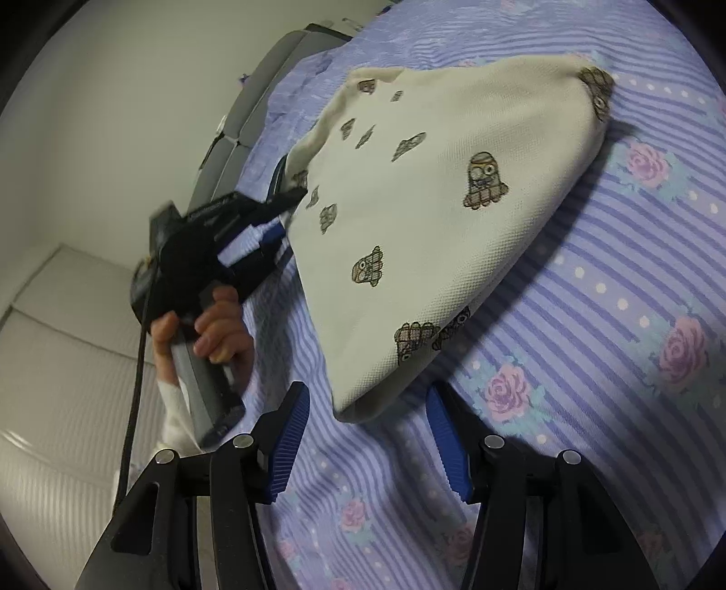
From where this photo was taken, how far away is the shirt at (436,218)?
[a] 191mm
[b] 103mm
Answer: b
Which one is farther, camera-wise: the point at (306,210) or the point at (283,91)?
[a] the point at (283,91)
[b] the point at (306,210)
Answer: a
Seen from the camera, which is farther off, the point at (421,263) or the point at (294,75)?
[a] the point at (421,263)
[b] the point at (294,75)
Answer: b
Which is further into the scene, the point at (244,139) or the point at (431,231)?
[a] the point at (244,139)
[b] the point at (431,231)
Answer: a
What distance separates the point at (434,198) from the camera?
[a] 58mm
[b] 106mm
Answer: b
